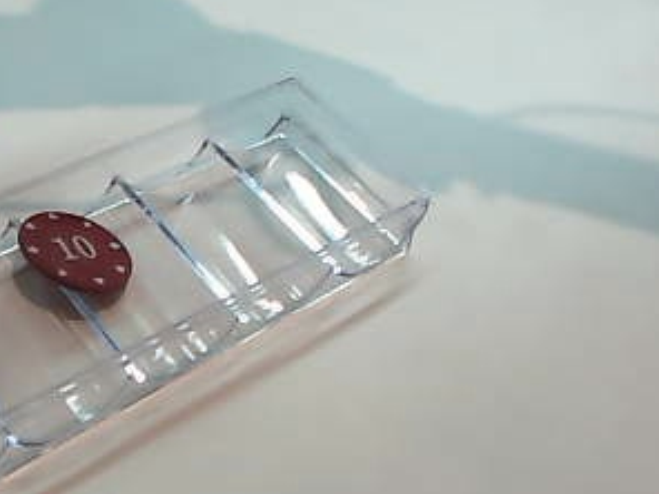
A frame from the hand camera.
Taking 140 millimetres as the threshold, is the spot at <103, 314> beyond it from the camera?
yes

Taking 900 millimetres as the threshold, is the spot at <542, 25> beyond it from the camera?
no

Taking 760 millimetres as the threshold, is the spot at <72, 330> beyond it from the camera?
no

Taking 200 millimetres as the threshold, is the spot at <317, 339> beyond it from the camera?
yes

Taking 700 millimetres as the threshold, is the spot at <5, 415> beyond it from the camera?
no

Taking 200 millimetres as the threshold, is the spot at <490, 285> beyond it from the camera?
yes

